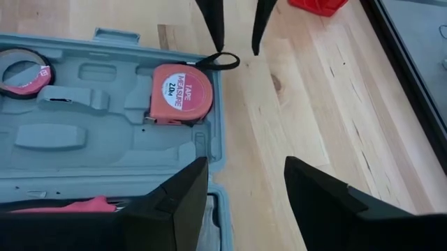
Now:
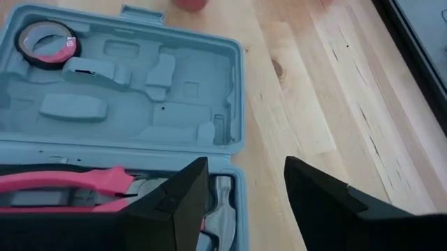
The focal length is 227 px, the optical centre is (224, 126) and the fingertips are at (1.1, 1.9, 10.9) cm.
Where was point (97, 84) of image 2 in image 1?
[74, 110]
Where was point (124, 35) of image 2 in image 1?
[99, 58]
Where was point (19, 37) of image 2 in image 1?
out of view
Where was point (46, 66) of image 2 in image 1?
[19, 97]
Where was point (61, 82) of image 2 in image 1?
[35, 111]
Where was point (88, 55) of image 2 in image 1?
[62, 81]
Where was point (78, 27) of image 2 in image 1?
[50, 53]
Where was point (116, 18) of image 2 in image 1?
[90, 42]
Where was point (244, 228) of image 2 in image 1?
[229, 246]
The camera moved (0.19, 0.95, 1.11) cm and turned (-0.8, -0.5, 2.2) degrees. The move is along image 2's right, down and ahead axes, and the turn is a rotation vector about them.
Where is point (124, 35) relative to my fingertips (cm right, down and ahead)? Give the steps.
Same point in image 1: (99, 58)
Lens distortion: too large to triangulate
Depth by eye: about 21.6 cm
Right of the camera: about -9.6 cm
Down from the camera: about -8.8 cm
From the fingertips = (right, down, depth) - fingertips = (-9.6, -8.8, 21.6) - (1.1, 1.9, 10.9) = (-10.7, -10.7, 10.7) cm
If I closed now, would that point be between the fingertips? no
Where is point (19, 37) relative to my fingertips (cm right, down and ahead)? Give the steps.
Same point in image 1: out of view, so can't triangulate
Depth by eye: about 18.7 cm
Right of the camera: about -17.1 cm
Down from the camera: about -7.4 cm
From the fingertips = (right, down, depth) - fingertips = (-17.1, -7.4, 18.7) - (1.1, 1.9, 10.9) = (-18.2, -9.3, 7.8) cm
If I closed now, would that point be between the fingertips? no
